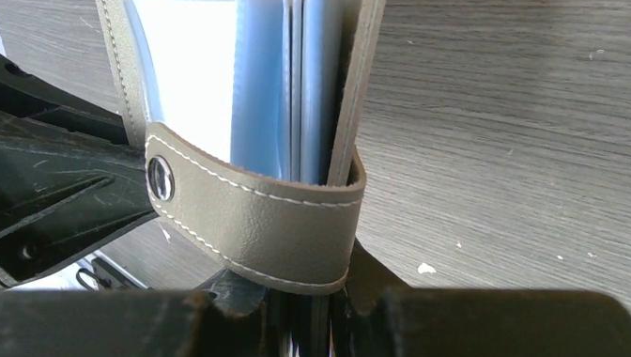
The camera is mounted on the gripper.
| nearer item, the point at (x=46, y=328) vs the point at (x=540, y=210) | point at (x=46, y=328) |
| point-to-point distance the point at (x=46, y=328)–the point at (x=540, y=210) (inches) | 7.3 |
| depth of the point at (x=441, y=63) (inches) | 7.0 |
